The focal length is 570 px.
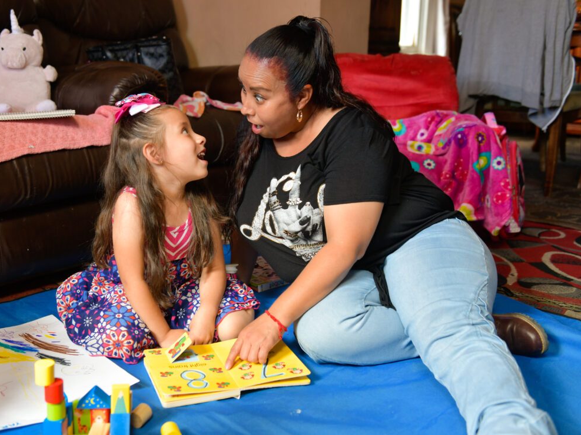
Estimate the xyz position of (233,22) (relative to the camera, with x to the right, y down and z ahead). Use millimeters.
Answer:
(-298, -1030, 3013)

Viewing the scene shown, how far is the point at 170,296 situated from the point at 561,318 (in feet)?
3.19

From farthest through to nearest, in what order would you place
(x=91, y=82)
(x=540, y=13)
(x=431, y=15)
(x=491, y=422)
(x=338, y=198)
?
(x=431, y=15)
(x=540, y=13)
(x=91, y=82)
(x=338, y=198)
(x=491, y=422)

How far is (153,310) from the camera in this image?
47.3 inches

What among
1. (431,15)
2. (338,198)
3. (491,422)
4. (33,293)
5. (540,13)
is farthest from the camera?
(431,15)

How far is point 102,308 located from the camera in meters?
1.25

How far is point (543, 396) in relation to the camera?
111 centimetres

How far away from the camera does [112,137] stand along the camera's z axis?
4.17 feet

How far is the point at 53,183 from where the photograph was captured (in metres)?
1.59

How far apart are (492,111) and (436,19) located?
1.43m

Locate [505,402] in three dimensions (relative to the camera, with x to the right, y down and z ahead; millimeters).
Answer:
(322, 278, 857)

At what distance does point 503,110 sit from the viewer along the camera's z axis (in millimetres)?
3021

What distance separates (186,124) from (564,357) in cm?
97

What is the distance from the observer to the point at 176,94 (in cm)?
243

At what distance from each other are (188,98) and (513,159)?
49.9 inches

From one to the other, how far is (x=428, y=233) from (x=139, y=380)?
2.18 feet

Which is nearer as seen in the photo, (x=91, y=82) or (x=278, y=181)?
(x=278, y=181)

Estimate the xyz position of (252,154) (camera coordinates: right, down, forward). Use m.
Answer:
(-0.09, -0.15, 1.33)

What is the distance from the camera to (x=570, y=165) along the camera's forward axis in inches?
146

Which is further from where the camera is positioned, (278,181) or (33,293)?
(33,293)

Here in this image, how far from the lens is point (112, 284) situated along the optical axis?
1.33 meters

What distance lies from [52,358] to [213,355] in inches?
13.2

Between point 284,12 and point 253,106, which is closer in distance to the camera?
point 253,106
